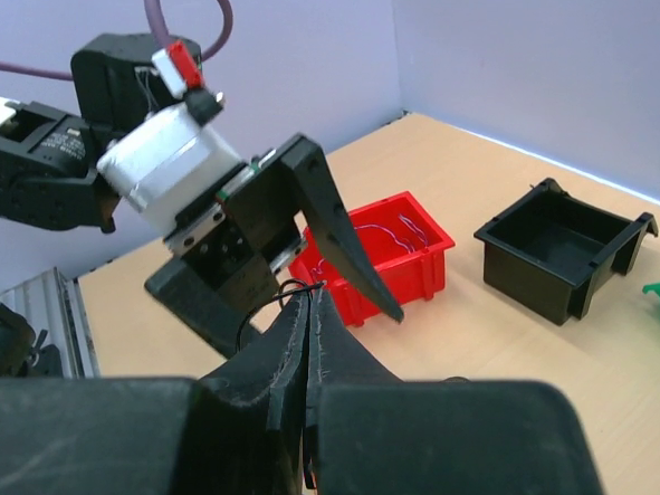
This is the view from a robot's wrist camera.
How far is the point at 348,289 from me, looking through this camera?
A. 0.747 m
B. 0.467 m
B
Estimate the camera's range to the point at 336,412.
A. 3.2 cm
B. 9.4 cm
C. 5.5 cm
A
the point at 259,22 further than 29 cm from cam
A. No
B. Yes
B
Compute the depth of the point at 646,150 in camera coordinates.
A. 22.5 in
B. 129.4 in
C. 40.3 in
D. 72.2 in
A
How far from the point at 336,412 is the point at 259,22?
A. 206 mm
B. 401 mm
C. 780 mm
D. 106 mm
C
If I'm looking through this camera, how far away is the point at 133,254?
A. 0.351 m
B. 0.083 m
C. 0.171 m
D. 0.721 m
D
